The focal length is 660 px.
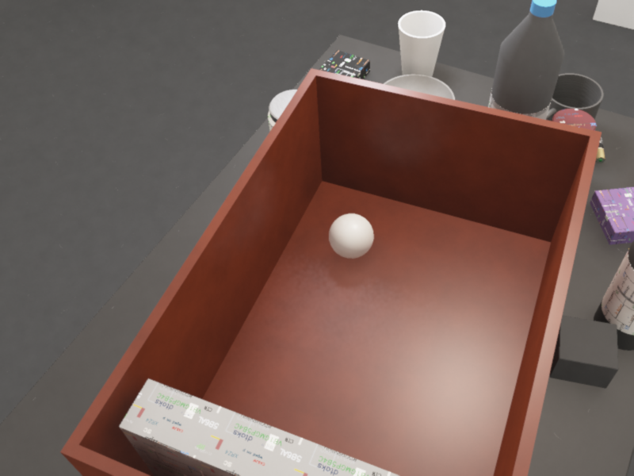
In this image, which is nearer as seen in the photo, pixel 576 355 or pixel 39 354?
pixel 576 355

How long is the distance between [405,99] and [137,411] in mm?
533

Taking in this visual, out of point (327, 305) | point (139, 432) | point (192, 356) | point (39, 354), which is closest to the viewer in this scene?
point (139, 432)

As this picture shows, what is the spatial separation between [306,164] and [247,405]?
0.37 meters

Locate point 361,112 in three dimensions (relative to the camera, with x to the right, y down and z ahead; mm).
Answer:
(65, -182, 956)

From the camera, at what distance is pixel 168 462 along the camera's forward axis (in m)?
0.68

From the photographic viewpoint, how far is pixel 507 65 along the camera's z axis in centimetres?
92.1

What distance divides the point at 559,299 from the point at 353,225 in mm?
347

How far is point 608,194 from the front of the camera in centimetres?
102.3

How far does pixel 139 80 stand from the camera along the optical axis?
7.938 ft

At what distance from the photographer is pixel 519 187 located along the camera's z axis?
94.7 centimetres

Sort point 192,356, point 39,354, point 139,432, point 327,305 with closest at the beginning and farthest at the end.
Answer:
point 139,432
point 192,356
point 327,305
point 39,354

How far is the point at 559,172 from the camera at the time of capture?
898 mm

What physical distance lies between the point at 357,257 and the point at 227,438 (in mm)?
412

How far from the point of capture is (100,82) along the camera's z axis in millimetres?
2422

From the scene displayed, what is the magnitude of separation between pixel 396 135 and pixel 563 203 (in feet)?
0.84

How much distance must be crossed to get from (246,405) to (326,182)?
16.12 inches

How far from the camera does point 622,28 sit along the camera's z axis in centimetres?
248.1

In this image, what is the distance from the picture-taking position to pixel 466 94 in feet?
4.04

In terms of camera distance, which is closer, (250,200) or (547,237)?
(250,200)

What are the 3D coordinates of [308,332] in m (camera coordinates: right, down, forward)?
(-0.012, 0.133, 0.926)

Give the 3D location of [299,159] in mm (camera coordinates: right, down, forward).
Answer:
(-25, -116, 972)
